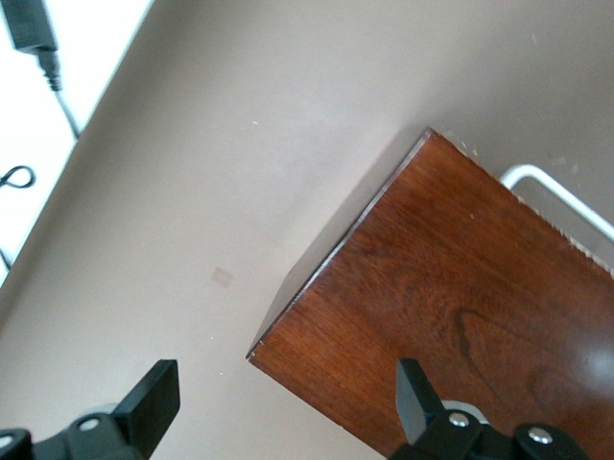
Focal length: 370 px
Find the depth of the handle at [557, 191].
about 18.6 inches
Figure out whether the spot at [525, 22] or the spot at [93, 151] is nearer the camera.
the spot at [525, 22]
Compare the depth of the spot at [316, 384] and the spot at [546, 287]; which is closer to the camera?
the spot at [546, 287]
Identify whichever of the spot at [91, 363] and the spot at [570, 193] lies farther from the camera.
the spot at [91, 363]
